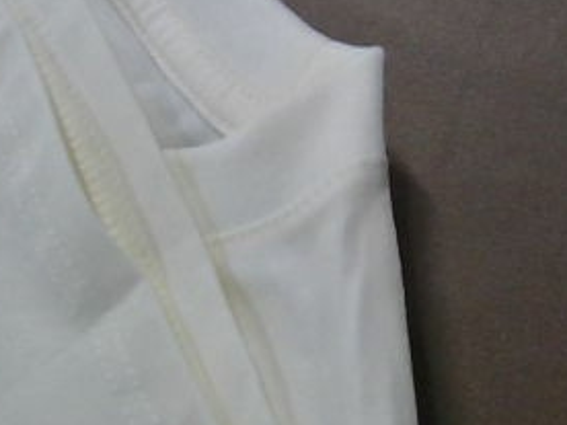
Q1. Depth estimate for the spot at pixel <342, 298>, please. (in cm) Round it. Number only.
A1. 20

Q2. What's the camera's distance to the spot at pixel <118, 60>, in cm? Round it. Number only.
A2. 22

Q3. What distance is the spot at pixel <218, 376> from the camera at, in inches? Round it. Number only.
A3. 8

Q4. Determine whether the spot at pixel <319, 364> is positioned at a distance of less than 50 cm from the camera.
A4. yes

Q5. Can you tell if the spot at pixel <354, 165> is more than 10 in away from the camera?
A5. no

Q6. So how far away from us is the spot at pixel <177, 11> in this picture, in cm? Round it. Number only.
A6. 22

